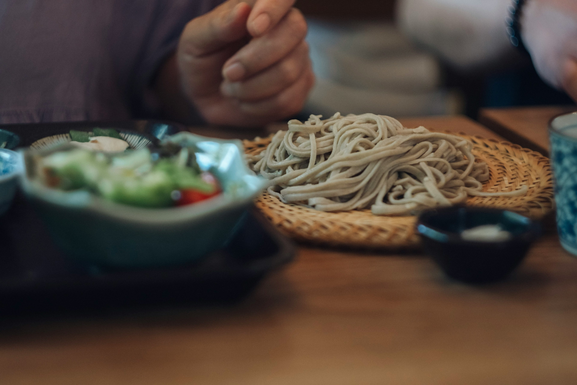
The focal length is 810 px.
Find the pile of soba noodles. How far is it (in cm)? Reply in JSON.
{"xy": [370, 165], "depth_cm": 65.7}
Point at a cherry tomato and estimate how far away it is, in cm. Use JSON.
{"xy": [194, 196], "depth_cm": 49.4}
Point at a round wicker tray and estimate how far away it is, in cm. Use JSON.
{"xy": [403, 227], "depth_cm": 57.4}
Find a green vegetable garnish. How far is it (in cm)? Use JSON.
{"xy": [126, 175], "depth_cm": 49.4}
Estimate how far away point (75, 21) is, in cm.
95.3
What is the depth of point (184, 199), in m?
0.494
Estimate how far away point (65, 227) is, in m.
0.487
